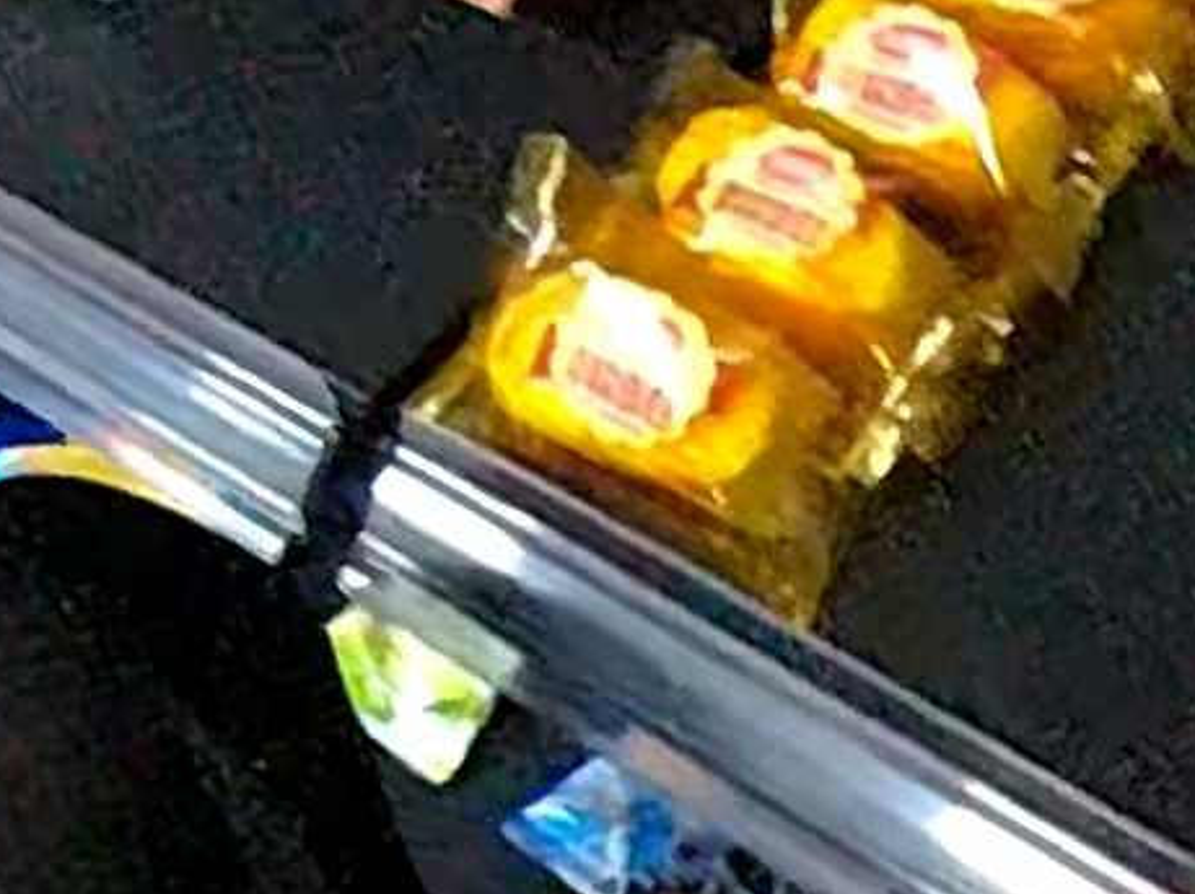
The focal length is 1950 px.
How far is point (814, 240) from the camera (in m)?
0.453
